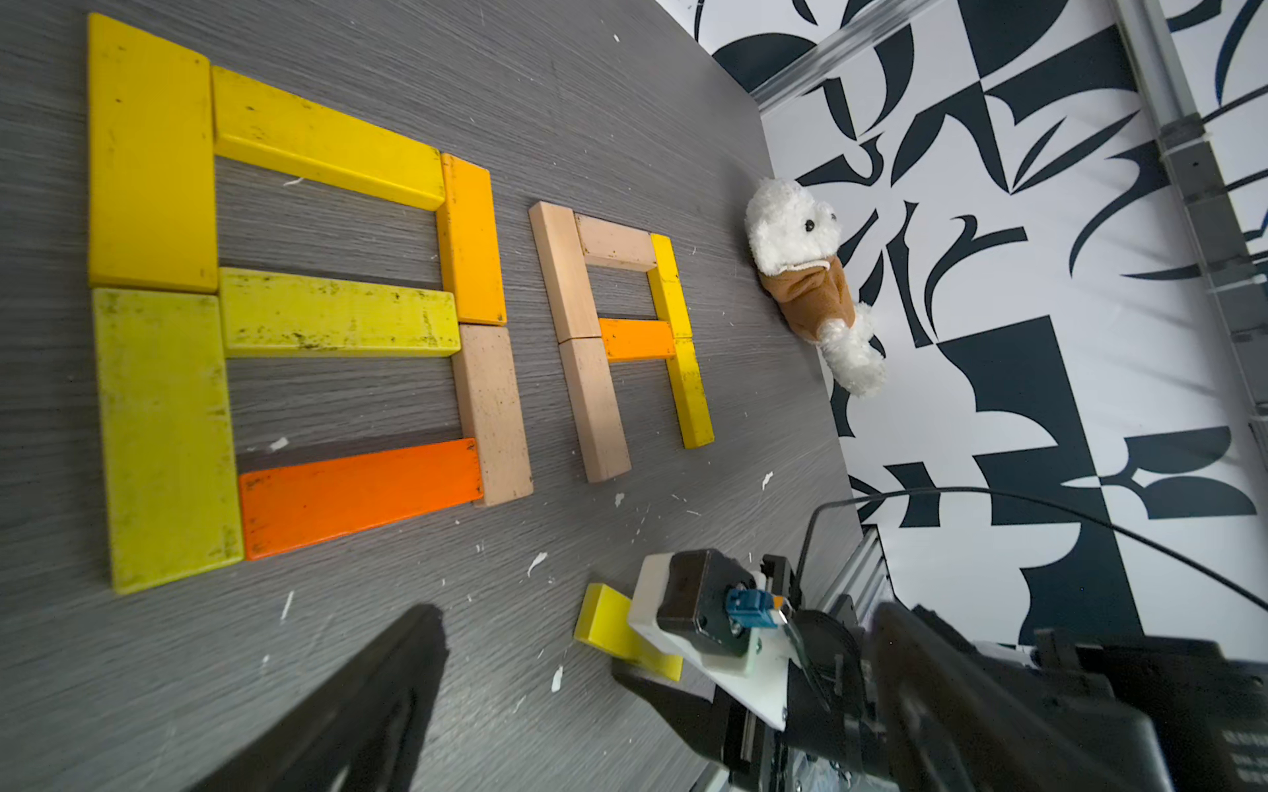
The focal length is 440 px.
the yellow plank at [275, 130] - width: 3.2 centimeters
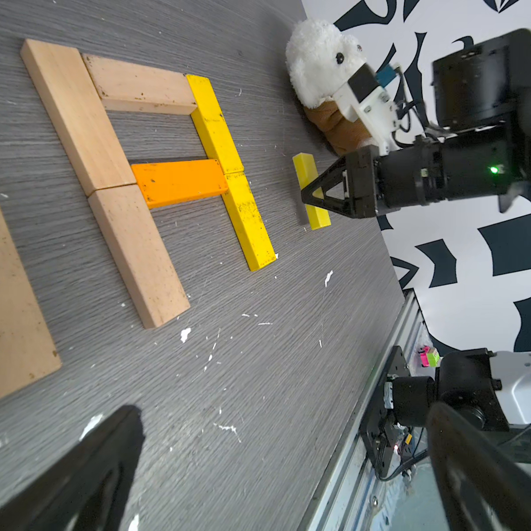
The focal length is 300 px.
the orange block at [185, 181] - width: 3.2 centimeters
